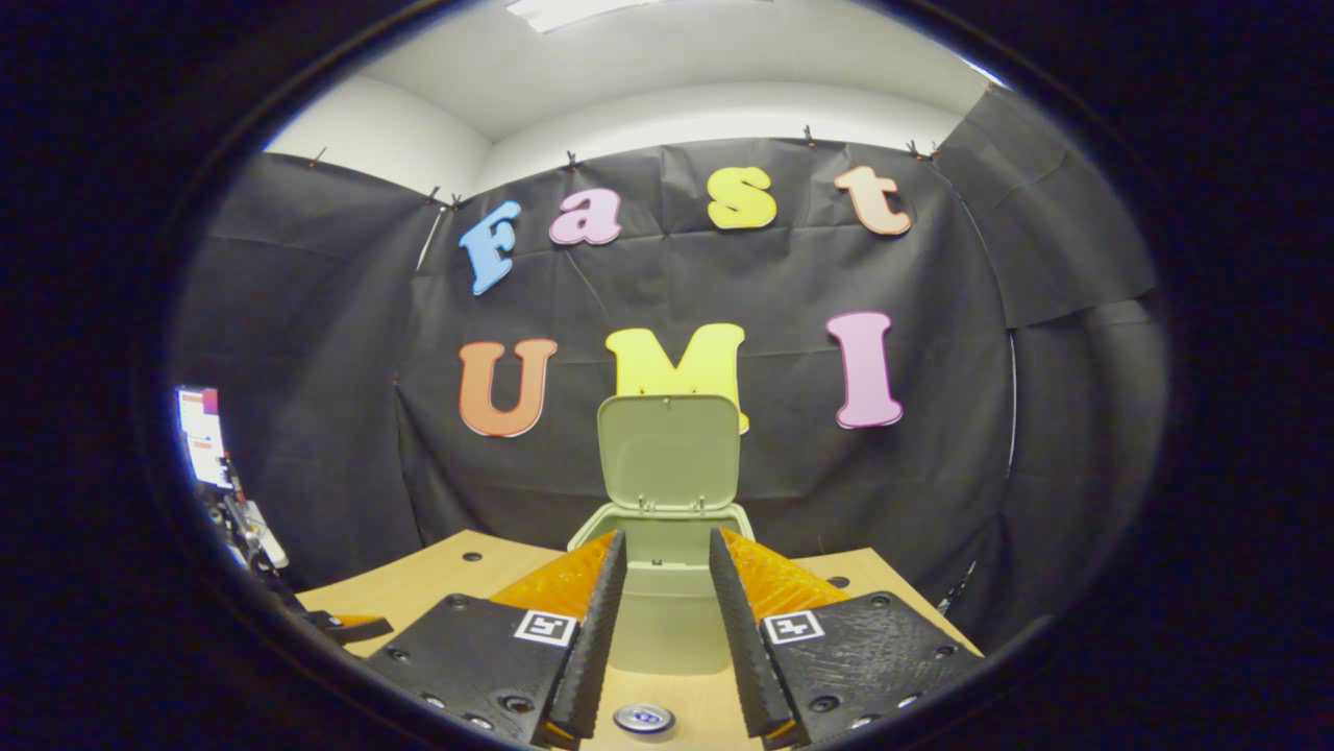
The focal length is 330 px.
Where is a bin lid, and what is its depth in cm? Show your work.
Pixel: (669, 439)
Endpoints: (600, 452), (738, 452)
Size in the image = 738 - 600 = 138 px
Physical size: about 19.7 cm
Distance from the camera = focal length * physical size / size in the image = 330 * 19.7 / 138 = 47.1 cm
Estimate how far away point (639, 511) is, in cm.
46.9
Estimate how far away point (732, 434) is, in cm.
45.0
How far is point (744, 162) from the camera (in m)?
0.790
